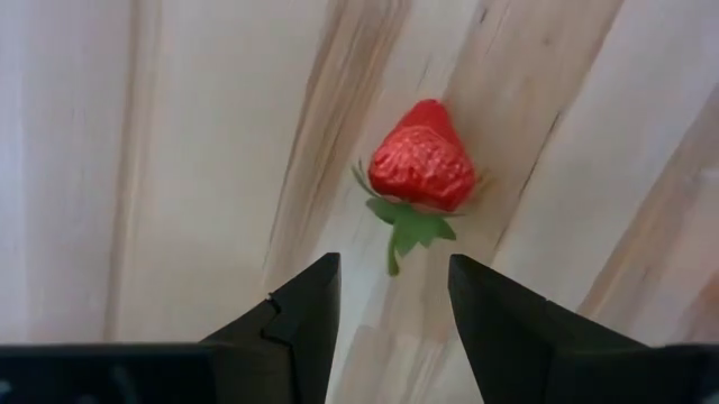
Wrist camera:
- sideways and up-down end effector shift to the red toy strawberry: right by 0.01 metres, up by 0.03 metres
